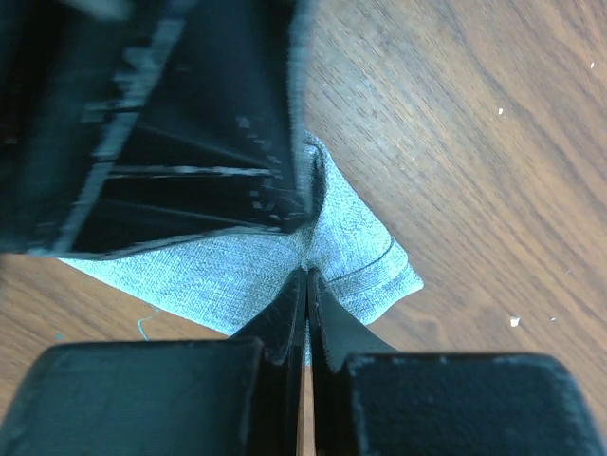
Where along the depth axis is the napkin at <218, 271>, counting from the camera in centimeters? Roughly is fine. Reply in plain English. About 14 centimeters from the camera.
Where along the depth axis is the point at <454, 278>, counting from the camera in centimeters? Roughly is fine. Reply in plain English. About 17 centimeters from the camera.
Where along the depth axis is the point at <49, 276>, counting from the camera in centimeters? Roughly is fine. Reply in plain English. About 15 centimeters from the camera.
Where along the depth axis is the point at <403, 315>, counting from the camera in centimeters? Roughly is fine. Reply in plain English. About 18 centimeters from the camera.
Where along the depth axis is the point at <577, 345>, counting from the camera in centimeters? Roughly is fine. Reply in plain English. About 20 centimeters from the camera.
Where along the depth axis is the point at <171, 344>, counting from the camera in centimeters? Roughly is fine. Reply in plain English. About 3 centimeters from the camera.
